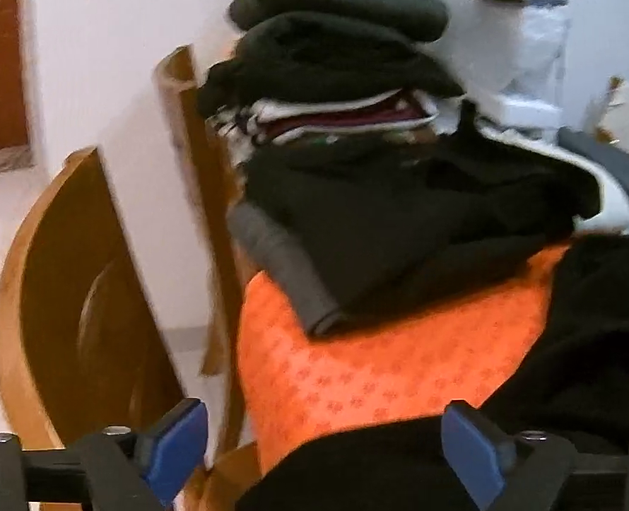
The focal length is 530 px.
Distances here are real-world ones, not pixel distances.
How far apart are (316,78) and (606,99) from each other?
125.2cm

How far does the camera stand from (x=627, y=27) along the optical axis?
1354 mm

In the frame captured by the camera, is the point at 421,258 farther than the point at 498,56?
No

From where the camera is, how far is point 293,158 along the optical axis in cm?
50.6

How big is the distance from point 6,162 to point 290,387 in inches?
120.36

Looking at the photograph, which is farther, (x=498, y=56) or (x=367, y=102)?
(x=498, y=56)

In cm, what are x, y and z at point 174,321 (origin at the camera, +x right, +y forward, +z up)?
(-39.3, 144.4, -18.3)

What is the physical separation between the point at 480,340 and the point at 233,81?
36.0 cm

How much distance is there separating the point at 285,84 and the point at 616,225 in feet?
1.529

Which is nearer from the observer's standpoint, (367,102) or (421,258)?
(421,258)

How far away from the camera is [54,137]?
43.13 inches

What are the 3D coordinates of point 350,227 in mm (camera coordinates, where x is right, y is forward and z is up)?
(31, 454, 24)

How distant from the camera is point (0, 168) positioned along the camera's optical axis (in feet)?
8.902

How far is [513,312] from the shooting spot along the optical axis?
0.493 m

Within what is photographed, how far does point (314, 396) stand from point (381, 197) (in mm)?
203

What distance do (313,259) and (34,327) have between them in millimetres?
230

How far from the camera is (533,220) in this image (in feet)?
1.591

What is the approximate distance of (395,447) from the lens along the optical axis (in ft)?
1.054

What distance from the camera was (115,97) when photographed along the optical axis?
1.096 metres

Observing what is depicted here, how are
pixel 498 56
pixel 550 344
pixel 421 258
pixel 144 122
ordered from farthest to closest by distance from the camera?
1. pixel 144 122
2. pixel 498 56
3. pixel 421 258
4. pixel 550 344

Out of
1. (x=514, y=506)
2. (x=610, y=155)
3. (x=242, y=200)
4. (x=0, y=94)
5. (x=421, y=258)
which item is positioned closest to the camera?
(x=514, y=506)

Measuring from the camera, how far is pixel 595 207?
1.596 feet

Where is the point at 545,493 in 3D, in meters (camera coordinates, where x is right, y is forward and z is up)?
(0.037, 0.074, -0.038)
